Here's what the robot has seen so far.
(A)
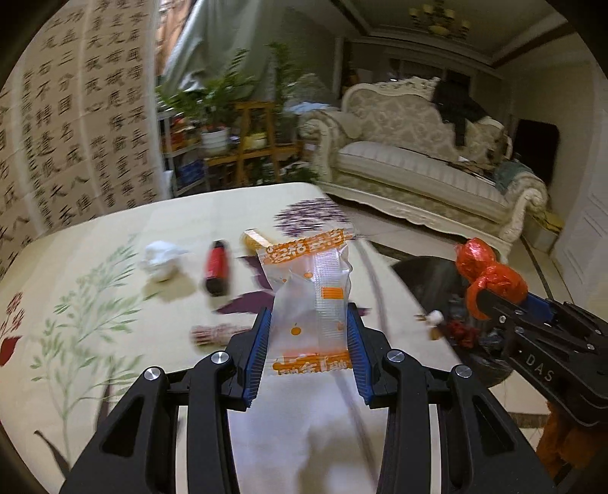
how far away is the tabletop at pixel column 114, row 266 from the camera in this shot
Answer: About 22.9 cm.
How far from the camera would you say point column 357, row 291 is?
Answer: About 22.6 cm.
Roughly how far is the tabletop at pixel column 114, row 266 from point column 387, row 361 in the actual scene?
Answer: About 32.2 cm.
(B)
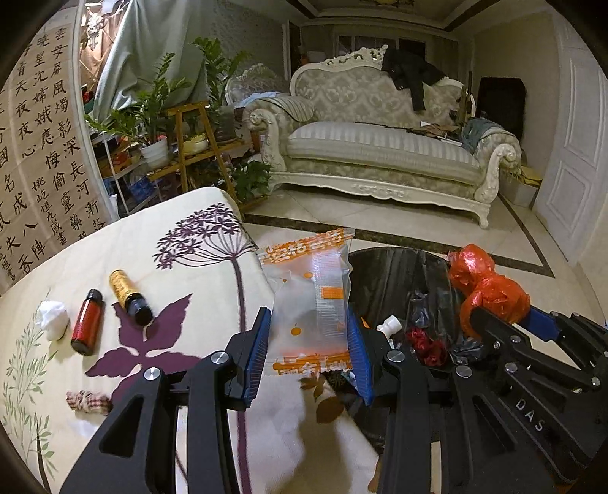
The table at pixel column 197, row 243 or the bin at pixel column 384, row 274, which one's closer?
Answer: The table.
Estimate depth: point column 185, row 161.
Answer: About 96.6 cm.
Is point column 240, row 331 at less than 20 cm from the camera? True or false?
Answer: True.
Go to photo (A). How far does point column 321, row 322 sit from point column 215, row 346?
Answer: About 11.1 cm.
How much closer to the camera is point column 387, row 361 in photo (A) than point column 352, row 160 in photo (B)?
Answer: 123.7 cm.
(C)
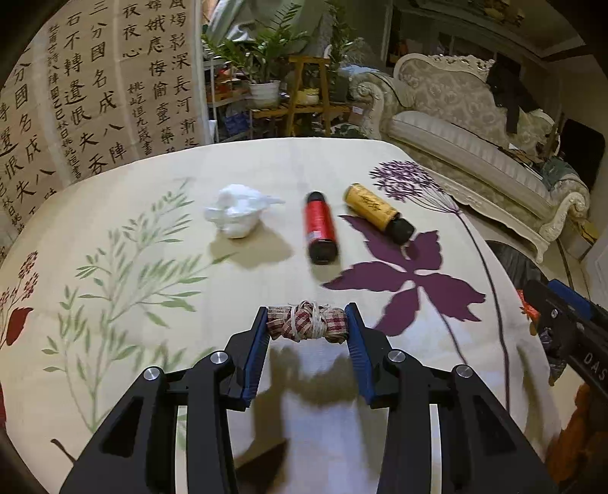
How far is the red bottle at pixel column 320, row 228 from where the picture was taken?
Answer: About 16.8 cm.
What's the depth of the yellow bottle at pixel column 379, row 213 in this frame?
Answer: About 19.0 cm.
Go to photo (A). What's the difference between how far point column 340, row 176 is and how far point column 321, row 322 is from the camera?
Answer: About 145.7 cm.
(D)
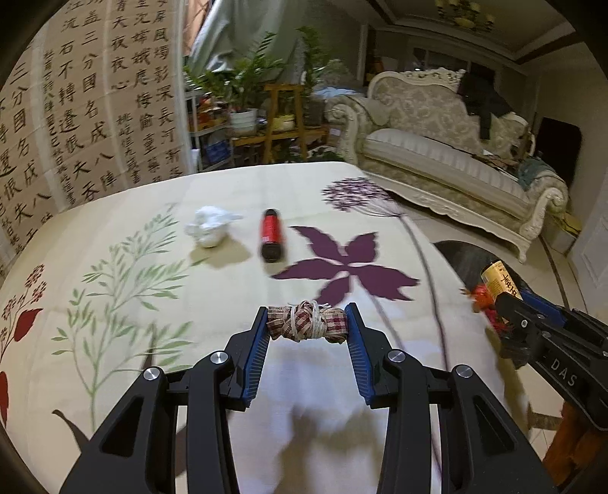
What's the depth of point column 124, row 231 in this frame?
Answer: About 25.4 cm.
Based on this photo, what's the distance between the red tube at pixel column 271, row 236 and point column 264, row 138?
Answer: About 106.9 cm.
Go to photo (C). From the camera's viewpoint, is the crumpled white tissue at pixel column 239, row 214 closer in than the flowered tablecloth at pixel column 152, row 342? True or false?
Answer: False.
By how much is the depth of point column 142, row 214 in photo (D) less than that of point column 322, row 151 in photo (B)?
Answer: 103.7 cm.
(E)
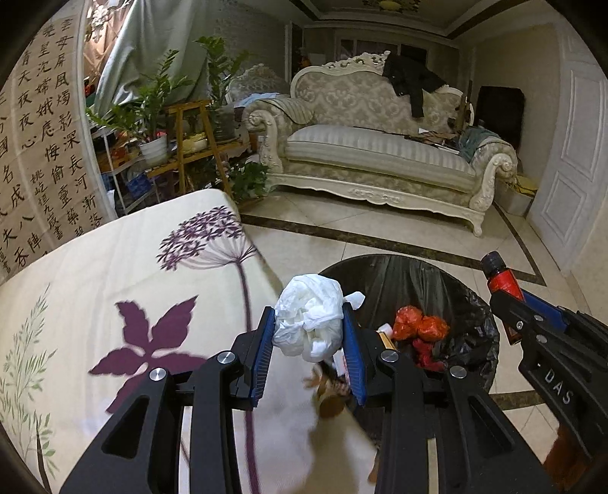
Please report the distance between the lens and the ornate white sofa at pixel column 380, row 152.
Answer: About 123.1 cm.
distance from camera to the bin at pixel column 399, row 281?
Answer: About 34.1 cm.
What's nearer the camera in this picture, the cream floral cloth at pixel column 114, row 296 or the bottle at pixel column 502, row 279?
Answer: The bottle.
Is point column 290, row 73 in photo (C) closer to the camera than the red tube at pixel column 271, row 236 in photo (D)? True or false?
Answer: False.
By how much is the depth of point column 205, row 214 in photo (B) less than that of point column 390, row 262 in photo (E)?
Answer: 6.7 cm.
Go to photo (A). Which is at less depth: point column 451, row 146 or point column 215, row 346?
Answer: Point column 215, row 346.
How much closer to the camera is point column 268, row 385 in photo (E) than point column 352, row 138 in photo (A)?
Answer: 147.6 cm.
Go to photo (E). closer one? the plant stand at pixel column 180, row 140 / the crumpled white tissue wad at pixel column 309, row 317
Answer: The crumpled white tissue wad.
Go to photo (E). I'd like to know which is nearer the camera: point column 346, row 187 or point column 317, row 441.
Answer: Point column 317, row 441.
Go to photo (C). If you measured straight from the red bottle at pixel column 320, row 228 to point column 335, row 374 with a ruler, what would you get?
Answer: About 10.0 cm.
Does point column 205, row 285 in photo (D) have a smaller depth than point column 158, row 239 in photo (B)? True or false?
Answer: True.
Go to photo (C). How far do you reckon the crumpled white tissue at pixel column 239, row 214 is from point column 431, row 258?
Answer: About 15.9 cm.
